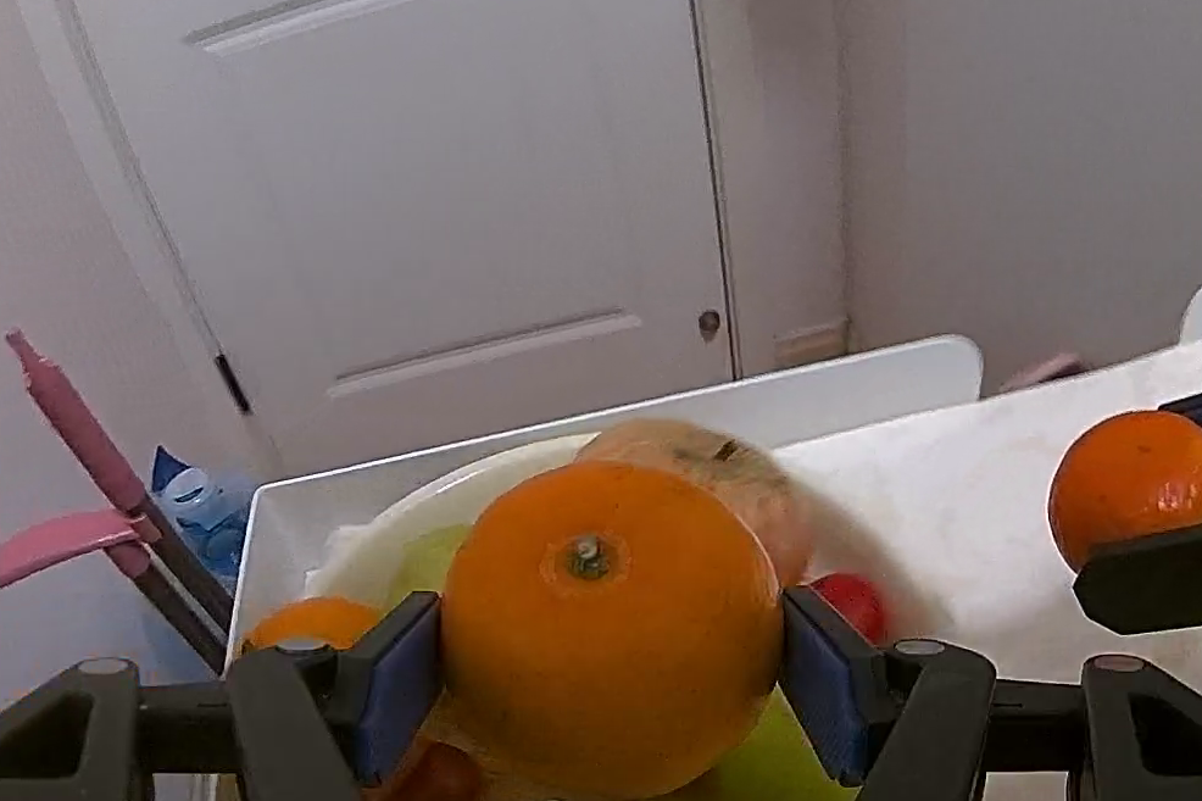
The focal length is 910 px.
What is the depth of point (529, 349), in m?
1.37
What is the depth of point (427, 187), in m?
1.17
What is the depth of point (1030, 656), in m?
0.26
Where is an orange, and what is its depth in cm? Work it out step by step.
Pixel: (608, 600)
Edge pixels: (442, 598), (779, 660)
Span in the image = √((779 - 442)² + (660 - 598)²) = 343 px
Actual span ≈ 5.1 cm
Distance = focal length · actual span / span in the image = 910 · 5.1 / 343 = 13.5 cm
